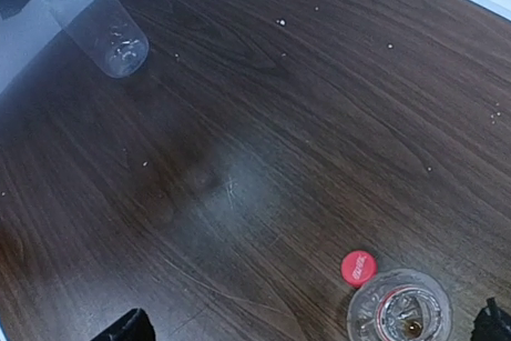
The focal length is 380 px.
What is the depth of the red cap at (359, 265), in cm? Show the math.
Real span ≈ 3.0 cm
Edges: (345, 280), (371, 254)
Span in pixels = √((371 − 345)² + (280 − 254)²) = 37 px
Distance from the camera = focal length × real span / span in pixels = 380 × 3.0 / 37 = 30.8 cm
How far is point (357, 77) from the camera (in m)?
0.401
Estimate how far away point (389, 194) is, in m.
0.334
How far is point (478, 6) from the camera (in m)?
0.432
